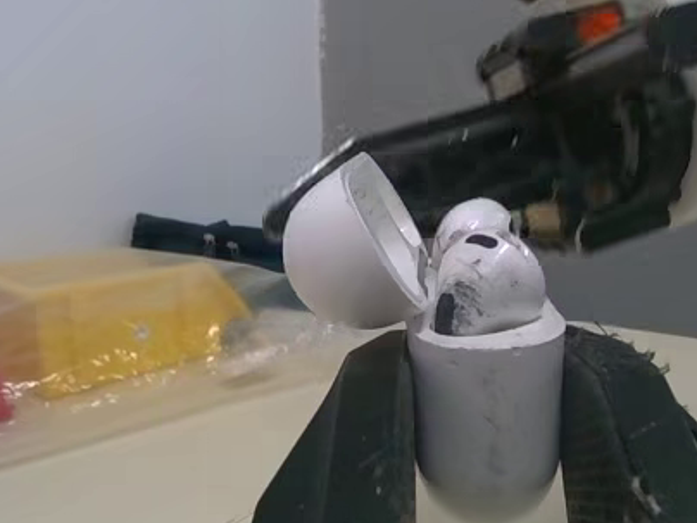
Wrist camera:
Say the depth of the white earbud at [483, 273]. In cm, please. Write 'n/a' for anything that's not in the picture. ~8.2 cm
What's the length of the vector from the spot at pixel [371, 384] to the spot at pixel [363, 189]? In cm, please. ~2.7 cm
